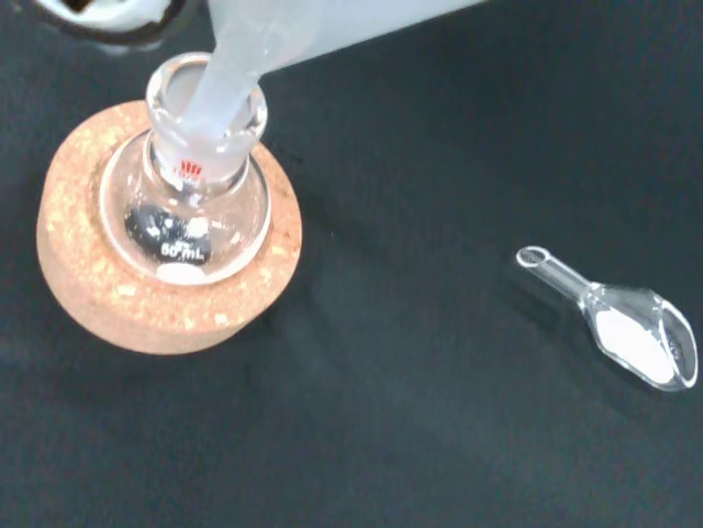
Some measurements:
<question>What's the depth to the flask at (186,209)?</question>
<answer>186 mm</answer>
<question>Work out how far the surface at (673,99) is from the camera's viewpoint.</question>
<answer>428 mm</answer>
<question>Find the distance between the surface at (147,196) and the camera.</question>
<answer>190 mm</answer>
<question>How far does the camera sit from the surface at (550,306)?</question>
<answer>312 mm</answer>
